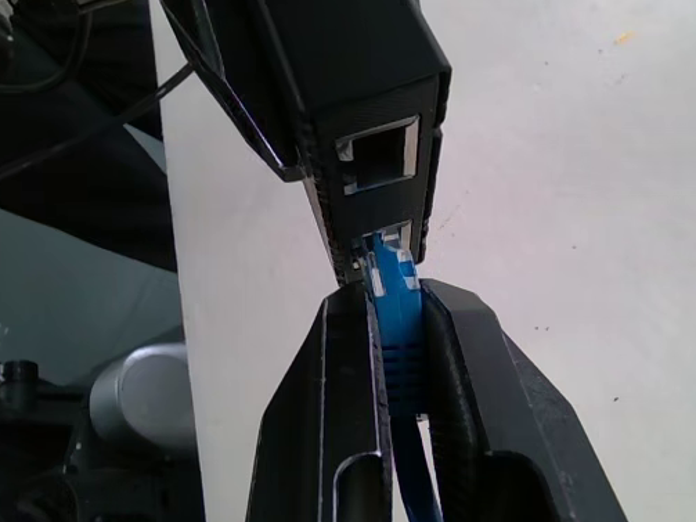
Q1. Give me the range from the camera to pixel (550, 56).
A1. 25.4 cm

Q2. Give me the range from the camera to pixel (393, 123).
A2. 8.0 cm

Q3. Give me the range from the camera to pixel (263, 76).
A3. 8.4 cm

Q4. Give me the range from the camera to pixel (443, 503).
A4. 7.1 cm

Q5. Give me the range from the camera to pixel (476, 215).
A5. 23.9 cm

